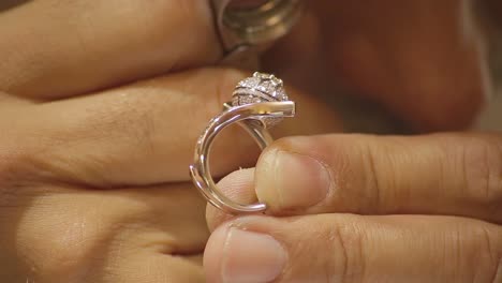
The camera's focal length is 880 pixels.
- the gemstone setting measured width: 10 mm.
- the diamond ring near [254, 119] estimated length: 26 mm.
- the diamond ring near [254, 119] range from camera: 165 mm.
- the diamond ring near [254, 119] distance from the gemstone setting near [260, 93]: 6 mm.
